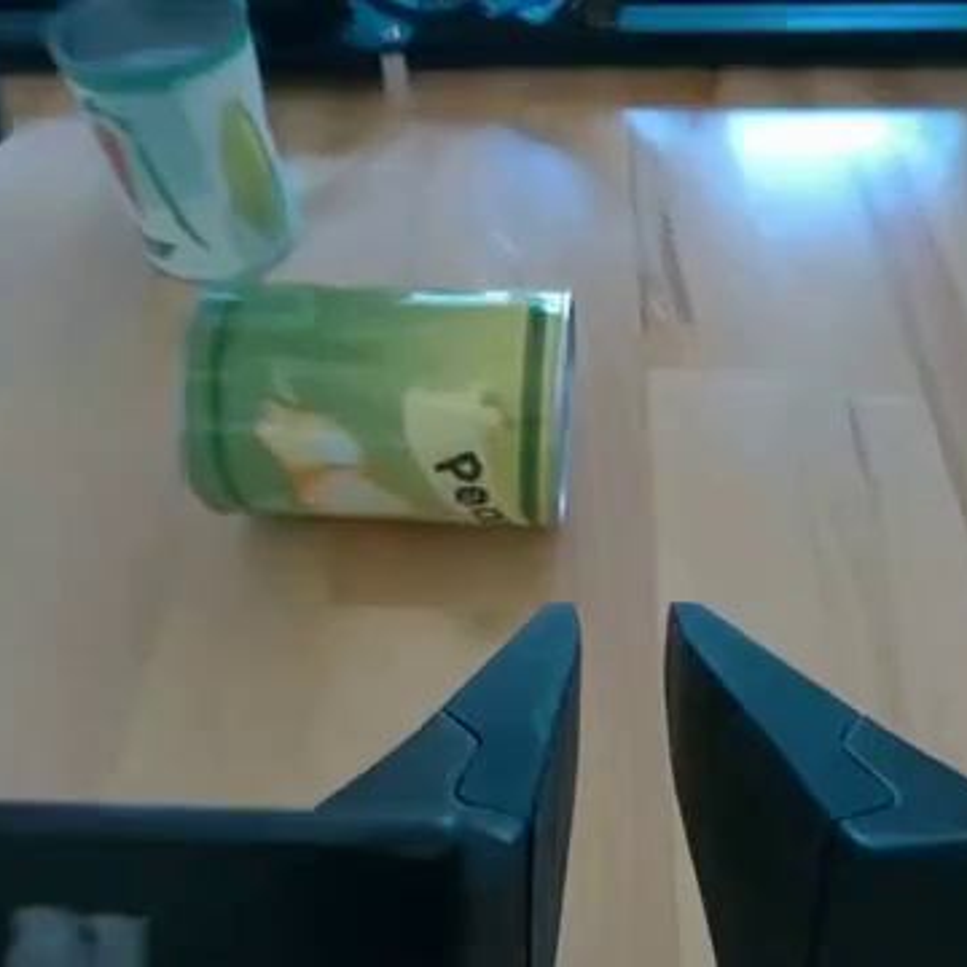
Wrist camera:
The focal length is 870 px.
Input: Fingertips to the green can @ (x=377, y=398), what's the distance?
(A) 6.9 cm
(B) 12.0 cm
Output: B
